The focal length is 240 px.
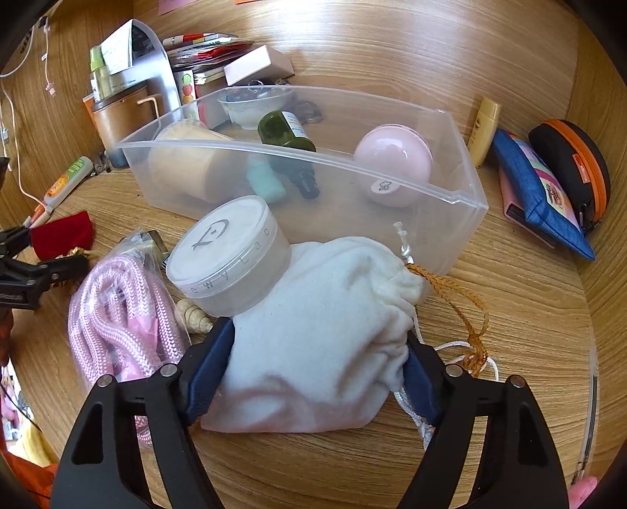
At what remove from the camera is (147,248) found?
0.424 feet

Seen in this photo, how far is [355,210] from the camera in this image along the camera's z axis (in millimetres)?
111

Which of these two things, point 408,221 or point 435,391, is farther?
point 408,221

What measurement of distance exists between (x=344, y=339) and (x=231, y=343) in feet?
0.15

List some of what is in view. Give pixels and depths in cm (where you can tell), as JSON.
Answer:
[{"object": "pink ball", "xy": [392, 165], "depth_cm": 14.2}, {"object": "round white jar", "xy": [231, 255], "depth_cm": 9.5}, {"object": "desk", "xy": [510, 313], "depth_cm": 12.8}, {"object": "green bottle", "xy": [290, 137], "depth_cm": 17.9}, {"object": "white drawstring pouch", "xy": [325, 325], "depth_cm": 8.0}, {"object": "clear plastic bin", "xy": [463, 204]}]

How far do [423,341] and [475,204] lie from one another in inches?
3.17

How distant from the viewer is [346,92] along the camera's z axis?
0.19 meters

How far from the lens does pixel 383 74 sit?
25.1 centimetres

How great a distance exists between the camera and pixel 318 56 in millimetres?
256

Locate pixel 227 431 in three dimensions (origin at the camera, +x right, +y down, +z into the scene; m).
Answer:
(-0.036, 0.075, 0.082)

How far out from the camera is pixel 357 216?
4.48 inches

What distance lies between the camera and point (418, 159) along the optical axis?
0.453ft

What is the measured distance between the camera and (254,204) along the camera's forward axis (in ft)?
0.37

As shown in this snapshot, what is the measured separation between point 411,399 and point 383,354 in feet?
0.07

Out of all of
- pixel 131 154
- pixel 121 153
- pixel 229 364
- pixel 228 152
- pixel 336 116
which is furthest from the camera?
pixel 121 153

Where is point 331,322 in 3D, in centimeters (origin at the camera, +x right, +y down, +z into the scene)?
(0.8, 2.1, 8.1)

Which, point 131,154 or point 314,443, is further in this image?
point 131,154

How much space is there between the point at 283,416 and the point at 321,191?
0.10 m
